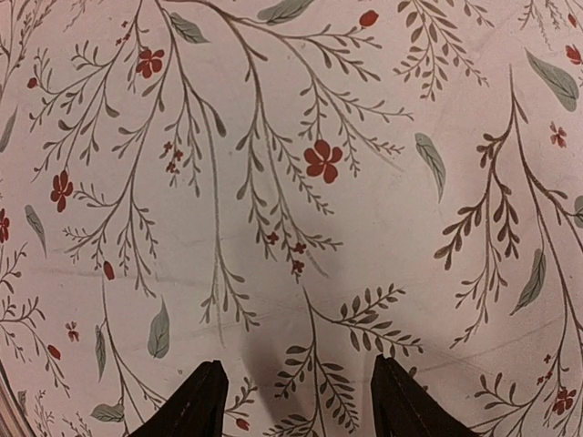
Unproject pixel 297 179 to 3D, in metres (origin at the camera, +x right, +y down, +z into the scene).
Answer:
(0.002, -0.013, 0.107)

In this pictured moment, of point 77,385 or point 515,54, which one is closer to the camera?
point 515,54

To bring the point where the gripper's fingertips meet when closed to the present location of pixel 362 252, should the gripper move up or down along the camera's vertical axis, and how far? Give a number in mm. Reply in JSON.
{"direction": "up", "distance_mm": 40}

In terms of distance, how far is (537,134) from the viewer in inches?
3.75

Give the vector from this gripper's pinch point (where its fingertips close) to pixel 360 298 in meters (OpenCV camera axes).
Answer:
(0.022, -0.024, 0.011)

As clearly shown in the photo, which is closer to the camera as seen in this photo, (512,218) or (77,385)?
(512,218)

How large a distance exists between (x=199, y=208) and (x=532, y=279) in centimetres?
13.3

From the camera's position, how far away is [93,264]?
0.386 feet

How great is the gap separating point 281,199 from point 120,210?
0.068m

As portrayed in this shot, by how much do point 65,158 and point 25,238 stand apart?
0.053 meters

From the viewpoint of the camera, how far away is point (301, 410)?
0.106 m

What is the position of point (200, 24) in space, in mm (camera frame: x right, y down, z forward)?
(-40, -83, 112)

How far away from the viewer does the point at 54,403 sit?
0.405 feet

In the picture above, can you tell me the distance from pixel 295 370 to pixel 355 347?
0.024 meters

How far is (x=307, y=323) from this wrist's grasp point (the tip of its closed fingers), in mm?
19

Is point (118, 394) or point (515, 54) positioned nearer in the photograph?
point (515, 54)

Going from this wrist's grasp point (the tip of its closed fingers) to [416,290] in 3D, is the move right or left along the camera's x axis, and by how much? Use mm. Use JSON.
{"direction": "right", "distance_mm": 42}

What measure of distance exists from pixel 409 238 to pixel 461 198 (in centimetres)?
2.5

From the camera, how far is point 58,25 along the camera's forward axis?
12.4cm

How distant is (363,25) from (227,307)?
0.396 ft

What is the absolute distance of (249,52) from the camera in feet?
0.359

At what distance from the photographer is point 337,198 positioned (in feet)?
0.345

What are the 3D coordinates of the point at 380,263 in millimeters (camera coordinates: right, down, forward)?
(30, 16, 103)

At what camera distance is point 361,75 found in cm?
10.4

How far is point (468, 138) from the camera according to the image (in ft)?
0.326
